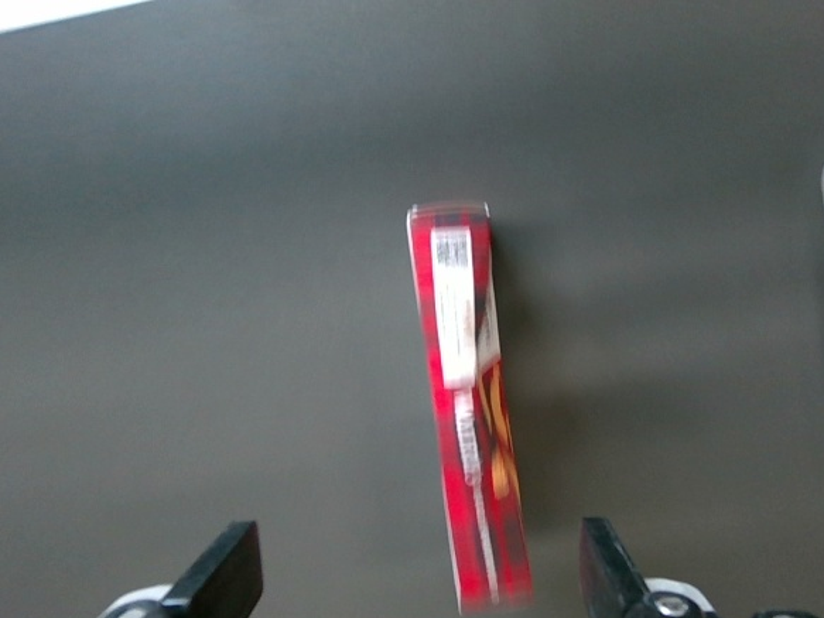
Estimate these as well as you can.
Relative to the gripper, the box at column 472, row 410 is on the right.
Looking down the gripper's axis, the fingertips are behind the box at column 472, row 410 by 4.7 in.
